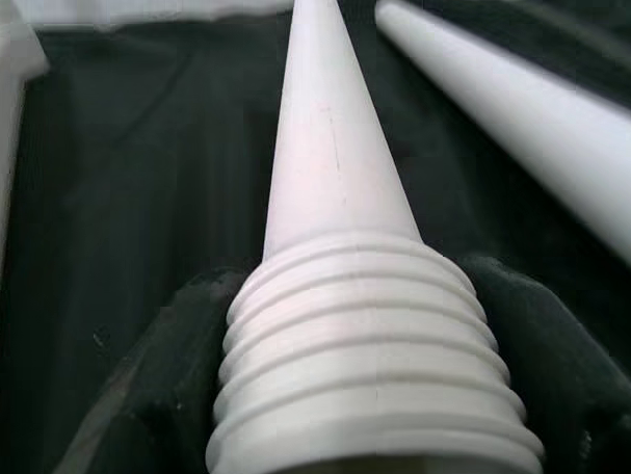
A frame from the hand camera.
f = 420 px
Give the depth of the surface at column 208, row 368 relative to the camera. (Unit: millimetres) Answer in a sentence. The surface at column 208, row 368 is at a depth of 63 mm.
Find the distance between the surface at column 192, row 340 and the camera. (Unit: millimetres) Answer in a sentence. Measured from the camera, the surface at column 192, row 340 is 65 mm away.
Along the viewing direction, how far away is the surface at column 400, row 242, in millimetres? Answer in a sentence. From the look of it, the surface at column 400, row 242 is 68 mm from the camera.
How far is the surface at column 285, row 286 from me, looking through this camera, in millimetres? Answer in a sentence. The surface at column 285, row 286 sits 63 mm from the camera.
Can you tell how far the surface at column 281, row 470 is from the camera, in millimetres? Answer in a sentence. Seen from the camera, the surface at column 281, row 470 lies at a depth of 51 mm.
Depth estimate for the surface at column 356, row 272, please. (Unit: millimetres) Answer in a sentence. The scene depth at the surface at column 356, row 272 is 62 mm.
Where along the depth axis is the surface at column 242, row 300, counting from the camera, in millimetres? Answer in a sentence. From where the picture was taken, the surface at column 242, row 300 is about 69 mm away.
